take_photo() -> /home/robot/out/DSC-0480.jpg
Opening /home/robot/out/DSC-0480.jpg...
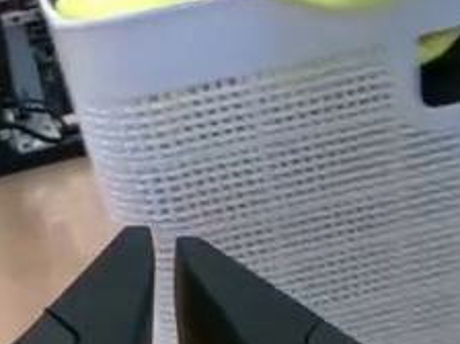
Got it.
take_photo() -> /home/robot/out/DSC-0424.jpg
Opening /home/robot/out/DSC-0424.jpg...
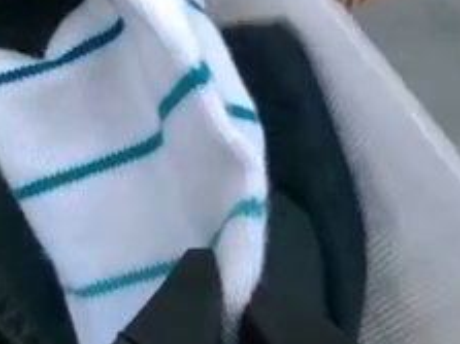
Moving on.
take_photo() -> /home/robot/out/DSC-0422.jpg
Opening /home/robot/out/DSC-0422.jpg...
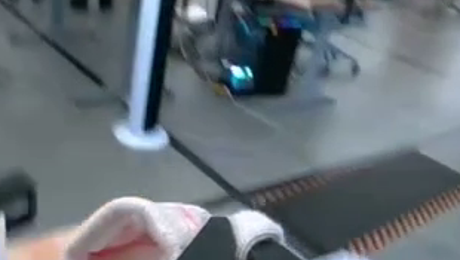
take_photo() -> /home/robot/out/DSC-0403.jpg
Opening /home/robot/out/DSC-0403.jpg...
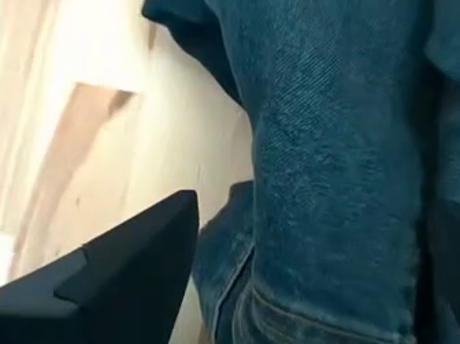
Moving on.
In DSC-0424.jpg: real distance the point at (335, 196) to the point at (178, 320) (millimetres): 231
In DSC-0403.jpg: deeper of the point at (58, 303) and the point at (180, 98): point at (180, 98)
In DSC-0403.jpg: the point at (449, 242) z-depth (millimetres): 94
